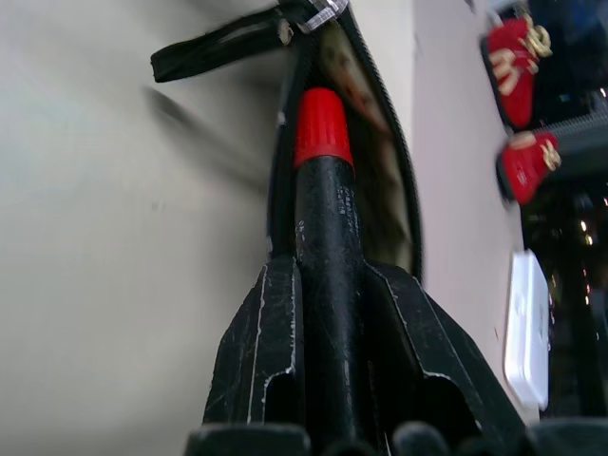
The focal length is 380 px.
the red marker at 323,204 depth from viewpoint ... 10.0 cm.
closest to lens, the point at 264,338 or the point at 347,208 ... The point at 264,338.
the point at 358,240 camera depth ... 9.6 cm.
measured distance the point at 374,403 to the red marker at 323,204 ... 4.9 cm.
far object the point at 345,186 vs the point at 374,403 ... The point at 345,186.
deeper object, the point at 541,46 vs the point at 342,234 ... The point at 541,46.
